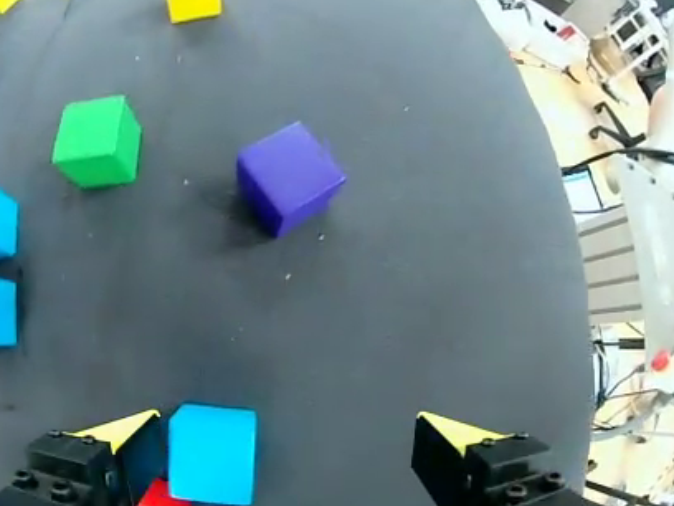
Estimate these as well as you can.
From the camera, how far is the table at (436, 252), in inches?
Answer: About 6.6 inches.
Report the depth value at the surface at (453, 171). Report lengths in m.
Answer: The surface at (453, 171) sits about 0.183 meters away.
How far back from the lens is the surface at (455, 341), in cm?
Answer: Estimated at 16.1 centimeters.
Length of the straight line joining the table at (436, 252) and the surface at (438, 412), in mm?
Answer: I get 78 millimeters.
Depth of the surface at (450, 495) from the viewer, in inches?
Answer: I'd estimate 3.0 inches.
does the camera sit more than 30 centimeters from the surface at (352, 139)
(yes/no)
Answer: No.
